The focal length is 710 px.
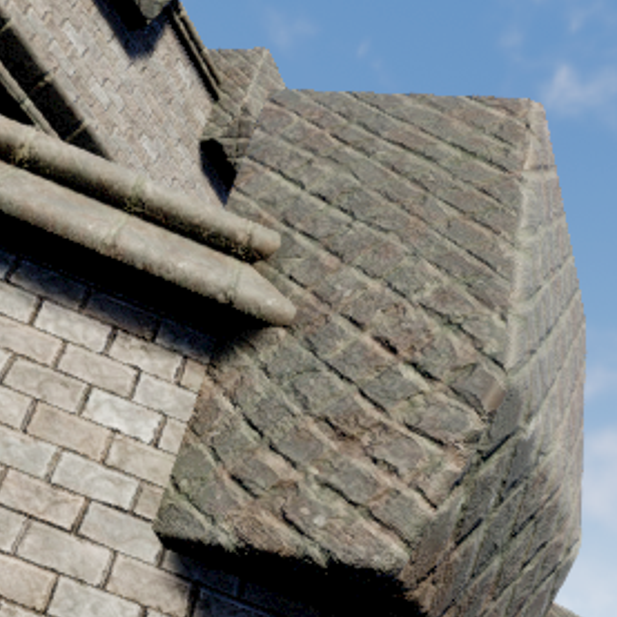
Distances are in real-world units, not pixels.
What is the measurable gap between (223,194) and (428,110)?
704 centimetres

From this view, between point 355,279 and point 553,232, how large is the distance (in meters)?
0.80

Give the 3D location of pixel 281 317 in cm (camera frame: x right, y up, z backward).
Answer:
(-11, -4, -249)

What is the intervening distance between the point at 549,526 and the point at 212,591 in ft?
4.04

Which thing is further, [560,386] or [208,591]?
[560,386]

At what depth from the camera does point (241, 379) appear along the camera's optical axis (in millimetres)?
2413

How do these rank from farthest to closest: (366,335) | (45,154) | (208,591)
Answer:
(45,154) > (366,335) > (208,591)

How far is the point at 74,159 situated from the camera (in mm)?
2597

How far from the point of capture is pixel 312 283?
2.57 meters

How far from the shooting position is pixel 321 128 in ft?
10.3

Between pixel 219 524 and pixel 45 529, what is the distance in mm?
529

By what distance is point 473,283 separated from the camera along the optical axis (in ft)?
7.58

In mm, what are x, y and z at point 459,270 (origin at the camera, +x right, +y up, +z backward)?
(450, 111, -2363)

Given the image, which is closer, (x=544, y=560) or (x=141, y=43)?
(x=544, y=560)

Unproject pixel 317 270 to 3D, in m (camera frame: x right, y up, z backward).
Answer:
(0.01, 0.13, -2.61)

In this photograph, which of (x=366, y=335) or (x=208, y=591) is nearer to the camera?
(x=208, y=591)

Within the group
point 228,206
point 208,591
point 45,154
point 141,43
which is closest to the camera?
point 208,591

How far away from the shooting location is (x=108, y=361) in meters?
2.37

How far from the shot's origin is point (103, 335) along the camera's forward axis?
2.41 meters

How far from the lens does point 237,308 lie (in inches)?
97.0

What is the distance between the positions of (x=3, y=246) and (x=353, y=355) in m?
1.30

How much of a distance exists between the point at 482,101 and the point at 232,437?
5.15ft

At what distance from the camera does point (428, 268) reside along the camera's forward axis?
2.42 m
